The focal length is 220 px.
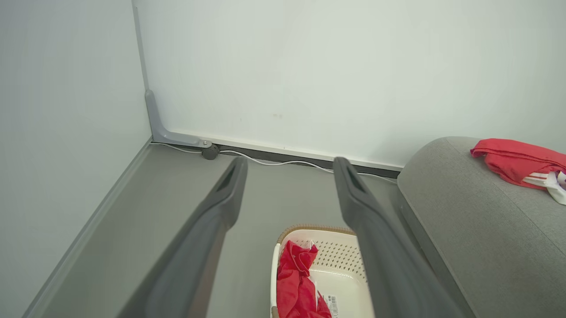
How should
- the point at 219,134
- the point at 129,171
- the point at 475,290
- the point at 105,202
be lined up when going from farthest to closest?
the point at 219,134, the point at 129,171, the point at 105,202, the point at 475,290

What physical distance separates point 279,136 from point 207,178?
0.269 metres

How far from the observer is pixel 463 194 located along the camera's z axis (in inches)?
18.50

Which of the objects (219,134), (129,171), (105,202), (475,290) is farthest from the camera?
(219,134)

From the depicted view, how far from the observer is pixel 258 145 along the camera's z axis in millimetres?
749

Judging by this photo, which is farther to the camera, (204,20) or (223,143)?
(223,143)

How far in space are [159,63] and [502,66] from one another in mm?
984

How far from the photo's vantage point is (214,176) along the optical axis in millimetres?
675

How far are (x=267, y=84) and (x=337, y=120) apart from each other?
256 millimetres

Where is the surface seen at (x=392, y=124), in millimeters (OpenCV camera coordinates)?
(371, -96, 726)

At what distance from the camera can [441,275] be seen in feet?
1.631

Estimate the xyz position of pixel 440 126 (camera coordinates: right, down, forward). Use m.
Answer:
(0.546, -0.091, 0.737)

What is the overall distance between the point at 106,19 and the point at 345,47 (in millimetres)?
537

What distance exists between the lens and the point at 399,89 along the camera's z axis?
64.9 centimetres

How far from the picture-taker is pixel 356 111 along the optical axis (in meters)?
0.691

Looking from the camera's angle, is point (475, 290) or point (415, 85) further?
point (415, 85)

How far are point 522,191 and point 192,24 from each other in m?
0.808

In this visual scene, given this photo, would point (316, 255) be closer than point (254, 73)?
Yes

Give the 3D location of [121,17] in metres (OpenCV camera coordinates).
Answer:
(-0.344, -0.290, 0.442)

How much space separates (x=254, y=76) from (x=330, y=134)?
0.315 m

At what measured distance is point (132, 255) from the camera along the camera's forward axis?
0.454m

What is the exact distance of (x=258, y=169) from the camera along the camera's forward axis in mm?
738

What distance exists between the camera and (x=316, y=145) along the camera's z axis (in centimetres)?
76.6
